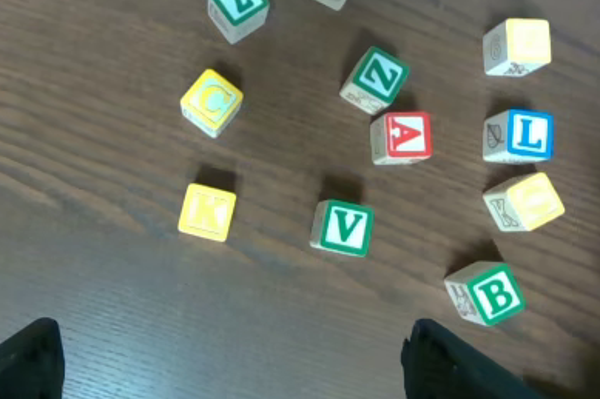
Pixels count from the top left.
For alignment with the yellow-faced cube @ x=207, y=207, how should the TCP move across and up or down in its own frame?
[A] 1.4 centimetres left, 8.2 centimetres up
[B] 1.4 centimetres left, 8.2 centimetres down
[B] 1.4 centimetres left, 8.2 centimetres down

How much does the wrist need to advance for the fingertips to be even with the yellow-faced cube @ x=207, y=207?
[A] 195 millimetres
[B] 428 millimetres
[A] 195 millimetres

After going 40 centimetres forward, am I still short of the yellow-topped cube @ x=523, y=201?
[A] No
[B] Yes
[A] No

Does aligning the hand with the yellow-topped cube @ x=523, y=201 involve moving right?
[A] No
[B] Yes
[B] Yes

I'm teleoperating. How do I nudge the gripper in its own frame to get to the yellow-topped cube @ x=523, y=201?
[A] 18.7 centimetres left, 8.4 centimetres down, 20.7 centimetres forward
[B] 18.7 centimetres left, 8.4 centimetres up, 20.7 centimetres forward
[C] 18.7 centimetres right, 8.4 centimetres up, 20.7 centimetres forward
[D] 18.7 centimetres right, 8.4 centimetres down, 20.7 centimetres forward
[D] 18.7 centimetres right, 8.4 centimetres down, 20.7 centimetres forward

